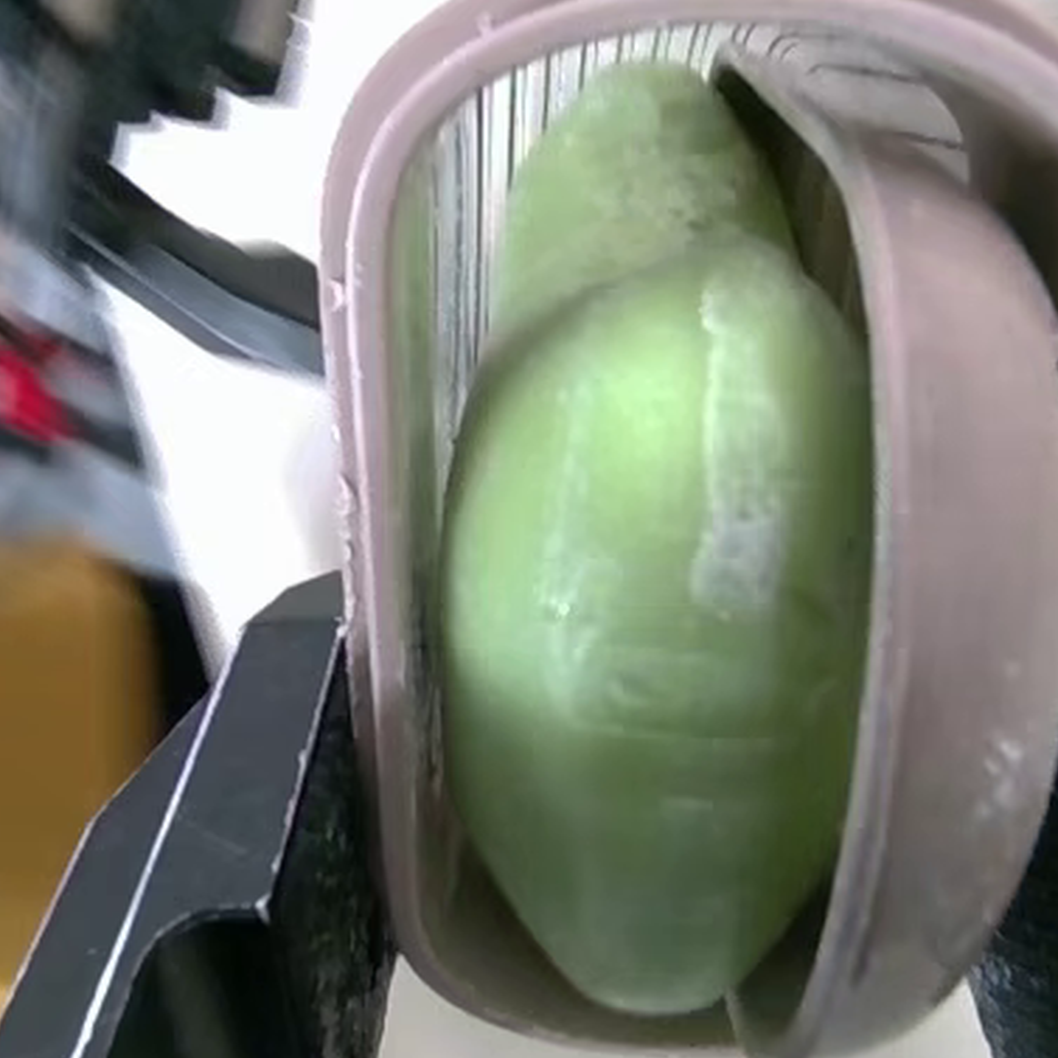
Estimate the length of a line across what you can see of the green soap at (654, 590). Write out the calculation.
Real span ≈ 4.4 cm
Opposite edges: (639, 1011), (666, 262)
Span in pixels = sqrt((666 - 639)^2 + (1011 - 262)^2) = 749 px
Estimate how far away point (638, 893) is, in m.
0.06
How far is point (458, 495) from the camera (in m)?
0.06
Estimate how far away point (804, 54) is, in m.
0.06
